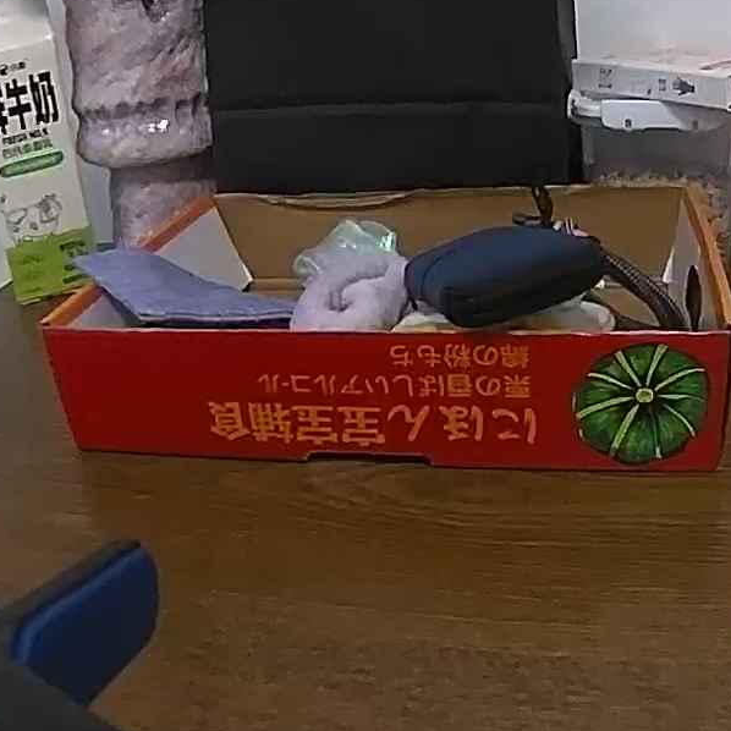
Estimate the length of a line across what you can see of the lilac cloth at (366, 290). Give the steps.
Physical span: about 5.2 cm
Edge pixels: (304, 290), (405, 290)
Span in pixels = 405 - 304 = 101 px
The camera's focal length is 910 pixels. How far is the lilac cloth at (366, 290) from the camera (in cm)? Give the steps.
Distance = focal length * physical span / span in pixels = 910 * 5.2 / 101 = 46.9 cm
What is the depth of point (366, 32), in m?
0.57
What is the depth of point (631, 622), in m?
0.31
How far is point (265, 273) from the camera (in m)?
0.63
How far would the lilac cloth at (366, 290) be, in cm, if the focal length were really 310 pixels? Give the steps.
Distance = focal length * physical span / span in pixels = 310 * 5.2 / 101 = 16.0 cm
